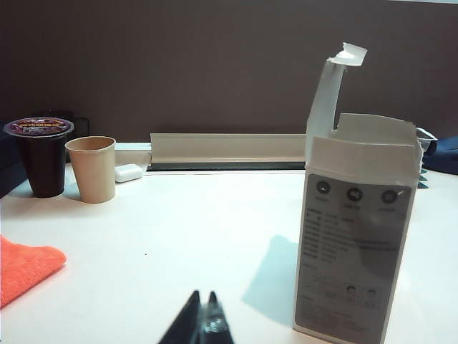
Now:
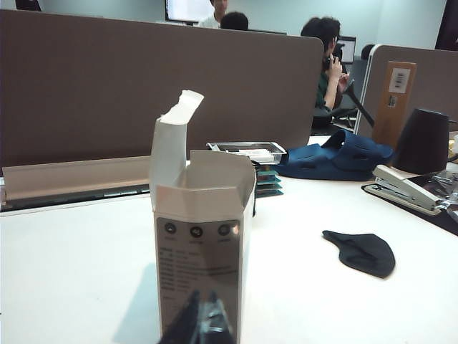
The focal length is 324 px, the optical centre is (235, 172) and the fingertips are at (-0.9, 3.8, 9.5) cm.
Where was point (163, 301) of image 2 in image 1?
[303, 268]
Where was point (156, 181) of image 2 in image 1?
[313, 133]
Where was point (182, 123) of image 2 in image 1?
[351, 64]
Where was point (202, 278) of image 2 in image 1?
[353, 250]
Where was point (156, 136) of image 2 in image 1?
[323, 79]
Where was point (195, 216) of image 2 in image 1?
[357, 175]
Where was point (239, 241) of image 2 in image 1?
[406, 213]
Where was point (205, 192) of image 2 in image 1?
[373, 147]
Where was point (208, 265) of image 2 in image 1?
[363, 236]
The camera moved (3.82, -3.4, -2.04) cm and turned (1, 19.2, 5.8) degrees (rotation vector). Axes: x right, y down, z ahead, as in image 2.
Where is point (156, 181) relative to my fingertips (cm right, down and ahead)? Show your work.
In image 1: (313, 133)
Lens distortion: small
Without the rotation = (313, 133) rotated by (-1, -19.2, -5.8) degrees = (199, 137)
Parallax in y = 137 - 181 = -44 px
Pixels from centre = 137 - 172 = -35 px
Depth = (focal length * move down - pixels from centre * move ahead) / parallax = (324 * (-3.4) - (-35) * (-2.04)) / (-44) = (-1101.6 - 71.4) / (-44) = -1173 / (-44) = 26.7 cm
Right of the camera = (x - centre x) * depth / focal length = (156 - 235) * 26.7 / 324 = -6.5 cm
Down from the camera = (y - centre y) * depth / focal length = (181 - 172) * 26.7 / 324 = 0.7 cm
From the fingertips = (right, down, depth) - fingertips = (-6.5, 0.7, 26.7) - (-0.9, 3.8, 9.5) = (-5.6, -3.1, 17.2) cm
Between the fingers? no
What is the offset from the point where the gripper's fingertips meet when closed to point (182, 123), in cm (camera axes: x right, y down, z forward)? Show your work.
In image 1: (351, 64)
Lens distortion: small
Without the rotation = (351, 64) rotated by (-1, -19.2, -5.8) degrees = (227, 71)
Parallax in y = 71 - 123 = -52 px
Pixels from centre = 71 - 172 = -101 px
Depth = (focal length * move down - pixels from centre * move ahead) / parallax = (324 * (-3.4) - (-101) * (-2.04)) / (-52) = (-1101.6 - 206.04) / (-52) = -1307.64 / (-52) = 25.1 cm
Right of the camera = (x - centre x) * depth / focal length = (182 - 235) * 25.1 / 324 = -4.1 cm
Down from the camera = (y - centre y) * depth / focal length = (123 - 172) * 25.1 / 324 = -3.8 cm
From the fingertips = (right, down, depth) - fingertips = (-4.1, -3.8, 25.1) - (-0.9, 3.8, 9.5) = (-3.2, -7.6, 15.6) cm
Between the fingers? no
